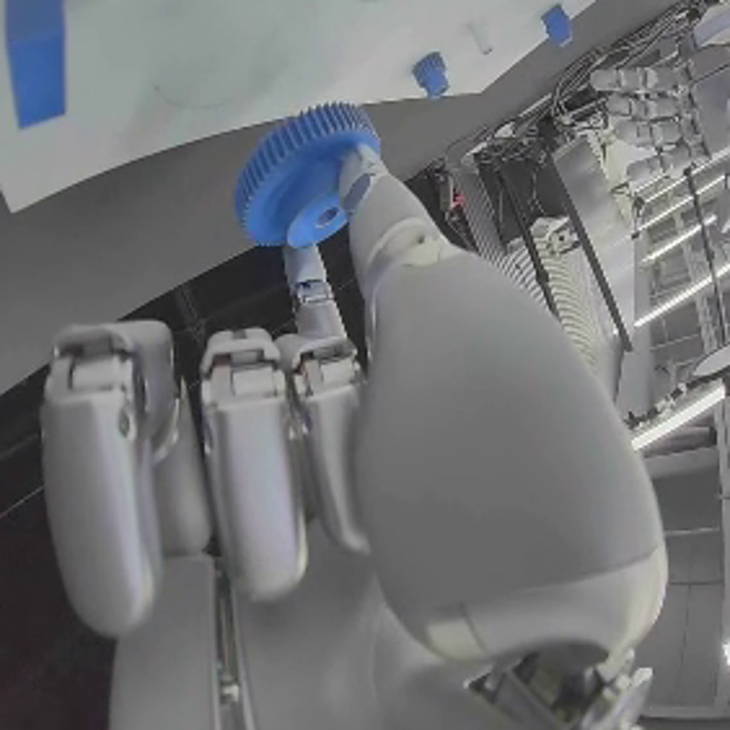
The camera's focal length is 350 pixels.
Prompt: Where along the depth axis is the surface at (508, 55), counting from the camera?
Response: About 0.245m from the camera.

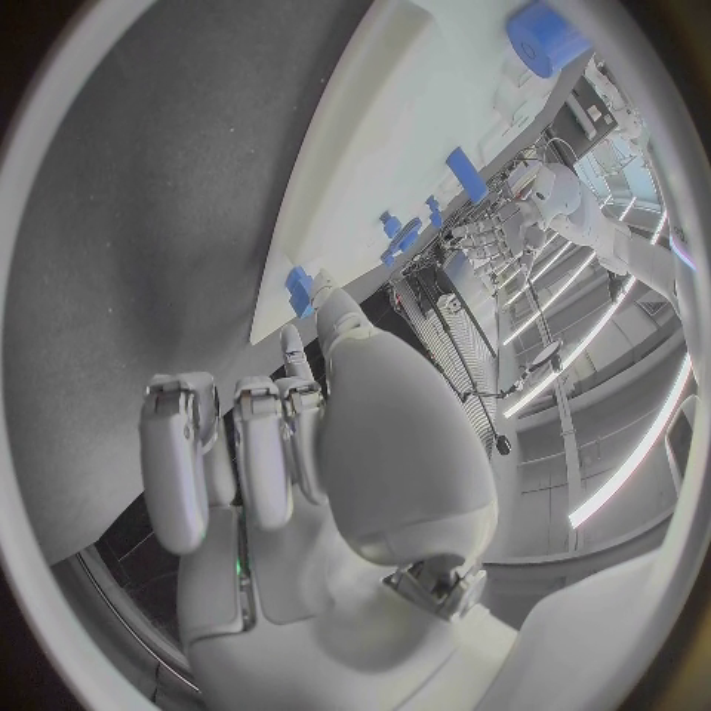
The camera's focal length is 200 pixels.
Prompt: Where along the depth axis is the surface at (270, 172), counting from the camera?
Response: About 0.067m from the camera.

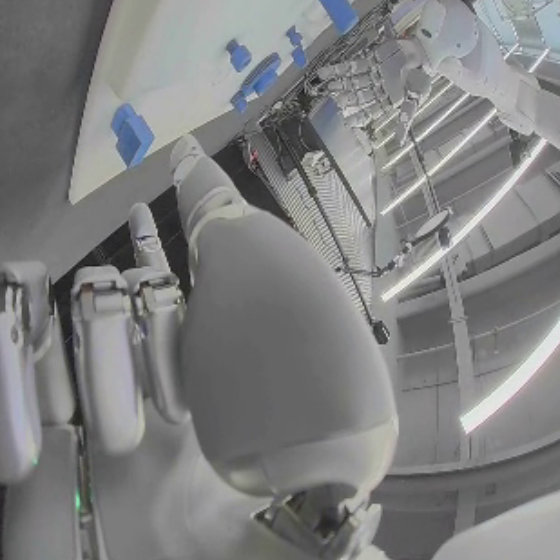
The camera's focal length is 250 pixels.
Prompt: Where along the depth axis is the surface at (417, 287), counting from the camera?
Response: About 3.497m from the camera.

